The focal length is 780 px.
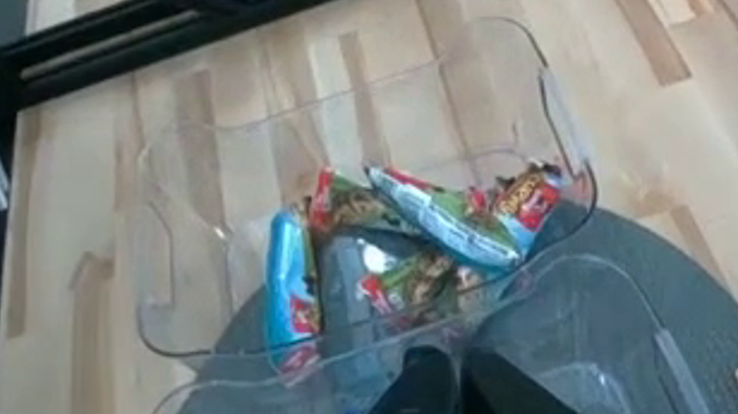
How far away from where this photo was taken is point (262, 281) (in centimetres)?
54.4

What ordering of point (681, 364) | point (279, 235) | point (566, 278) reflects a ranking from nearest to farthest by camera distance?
point (681, 364) < point (566, 278) < point (279, 235)

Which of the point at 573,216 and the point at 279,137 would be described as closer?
the point at 573,216

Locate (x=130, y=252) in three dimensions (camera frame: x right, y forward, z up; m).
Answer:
(-0.179, 0.594, -0.035)

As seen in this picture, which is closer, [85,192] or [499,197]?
[499,197]

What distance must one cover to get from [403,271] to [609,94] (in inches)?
8.00

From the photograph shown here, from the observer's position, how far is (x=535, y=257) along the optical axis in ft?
1.61

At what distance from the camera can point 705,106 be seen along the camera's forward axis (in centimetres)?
52.6

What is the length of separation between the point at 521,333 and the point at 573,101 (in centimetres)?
18.6

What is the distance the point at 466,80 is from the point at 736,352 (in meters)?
0.28

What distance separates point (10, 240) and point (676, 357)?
1.669ft

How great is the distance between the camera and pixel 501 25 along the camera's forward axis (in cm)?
61.9

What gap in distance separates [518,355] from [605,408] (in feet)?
0.19

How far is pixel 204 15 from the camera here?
69.9 cm

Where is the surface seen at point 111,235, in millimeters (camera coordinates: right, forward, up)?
(-198, 609, -23)

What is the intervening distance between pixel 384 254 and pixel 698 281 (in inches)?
7.59

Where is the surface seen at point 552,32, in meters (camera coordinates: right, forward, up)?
(0.141, 0.601, 0.133)

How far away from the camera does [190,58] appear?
0.70m

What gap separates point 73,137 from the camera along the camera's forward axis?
0.68m

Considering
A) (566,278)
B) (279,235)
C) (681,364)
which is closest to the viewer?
(681,364)

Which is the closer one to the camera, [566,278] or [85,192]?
[566,278]

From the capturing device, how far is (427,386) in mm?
89

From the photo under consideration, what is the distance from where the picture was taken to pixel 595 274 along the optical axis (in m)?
0.48
